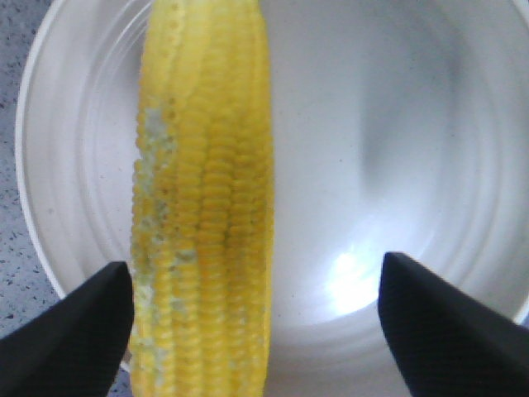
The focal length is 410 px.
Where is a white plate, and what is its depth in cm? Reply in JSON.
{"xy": [401, 97], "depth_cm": 14.6}
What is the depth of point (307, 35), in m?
0.149
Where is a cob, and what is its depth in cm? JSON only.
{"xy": [201, 251], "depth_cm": 11.7}
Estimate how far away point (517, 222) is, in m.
0.135
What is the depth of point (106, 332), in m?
0.092
